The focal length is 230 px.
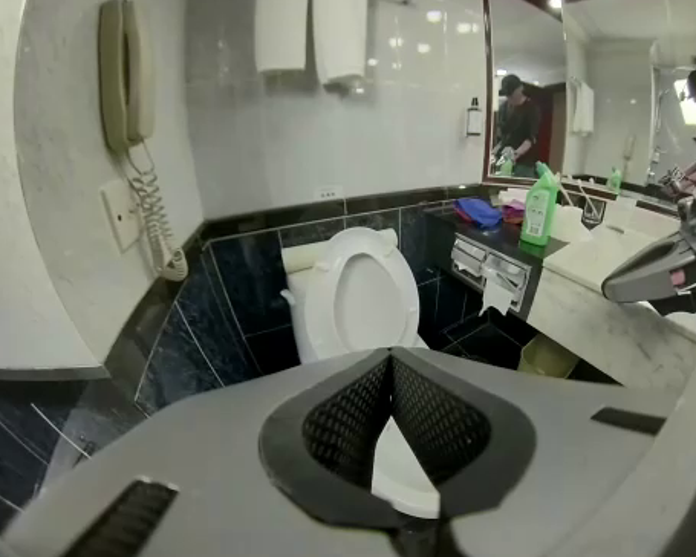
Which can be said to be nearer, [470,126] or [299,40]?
[299,40]

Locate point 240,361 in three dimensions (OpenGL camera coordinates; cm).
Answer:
(-37.5, -29.6, -79.7)

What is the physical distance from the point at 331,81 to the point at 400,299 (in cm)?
68.7

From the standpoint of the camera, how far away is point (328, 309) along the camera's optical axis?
64.0 centimetres

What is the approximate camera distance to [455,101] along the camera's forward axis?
0.707 metres

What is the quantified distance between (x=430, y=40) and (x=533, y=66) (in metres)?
0.664

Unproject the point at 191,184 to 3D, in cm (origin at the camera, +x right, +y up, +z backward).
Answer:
(-45.9, 24.8, -58.5)

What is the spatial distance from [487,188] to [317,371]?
3.906 ft

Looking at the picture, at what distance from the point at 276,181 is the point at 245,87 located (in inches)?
11.74

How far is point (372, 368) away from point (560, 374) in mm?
1145

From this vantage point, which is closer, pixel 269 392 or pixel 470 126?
pixel 269 392

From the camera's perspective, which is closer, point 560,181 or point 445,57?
point 445,57

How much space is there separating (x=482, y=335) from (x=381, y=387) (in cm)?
148.8

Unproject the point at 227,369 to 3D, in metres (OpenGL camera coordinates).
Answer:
(-0.345, -0.264, -0.640)

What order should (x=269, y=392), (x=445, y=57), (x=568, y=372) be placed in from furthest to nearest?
(x=568, y=372)
(x=445, y=57)
(x=269, y=392)

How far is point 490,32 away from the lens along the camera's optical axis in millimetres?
543

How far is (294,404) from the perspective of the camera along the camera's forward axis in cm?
7.3

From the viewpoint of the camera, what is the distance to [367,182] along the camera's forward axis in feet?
2.567

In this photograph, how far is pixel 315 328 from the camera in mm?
656

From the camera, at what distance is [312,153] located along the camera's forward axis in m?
0.675

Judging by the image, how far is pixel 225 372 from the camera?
61.8 centimetres

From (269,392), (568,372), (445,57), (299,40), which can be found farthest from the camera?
(568,372)

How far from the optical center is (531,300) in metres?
0.547
